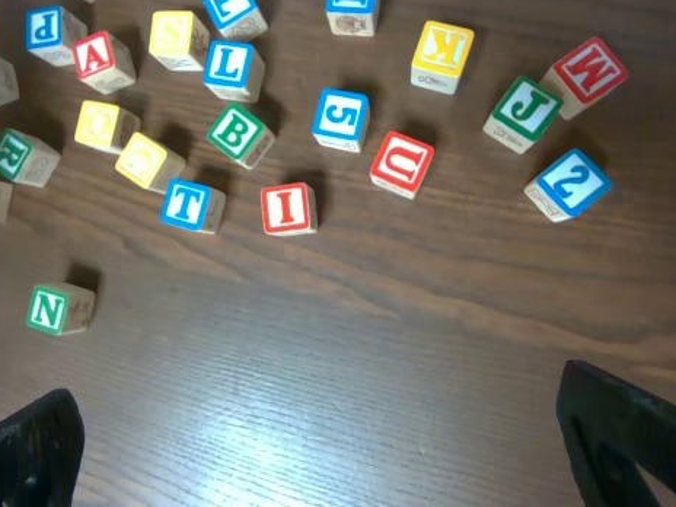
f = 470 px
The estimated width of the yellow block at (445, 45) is 3.0 centimeters.
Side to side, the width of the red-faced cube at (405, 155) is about 3.1 centimeters.
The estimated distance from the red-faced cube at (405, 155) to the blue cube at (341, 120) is 4.5 centimeters.
